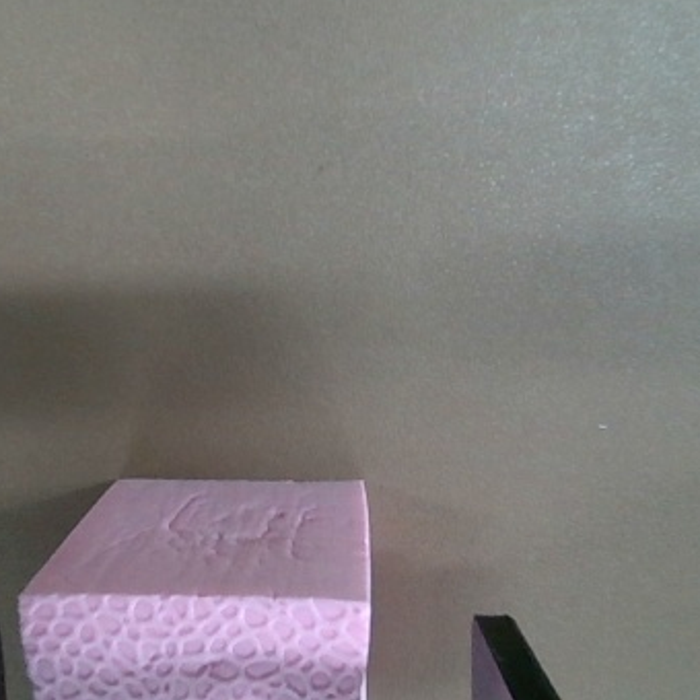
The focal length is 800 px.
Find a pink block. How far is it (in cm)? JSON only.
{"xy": [196, 618], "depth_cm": 13.1}
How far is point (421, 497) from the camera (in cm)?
18.9
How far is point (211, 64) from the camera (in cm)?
17.7
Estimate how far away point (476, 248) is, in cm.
17.9
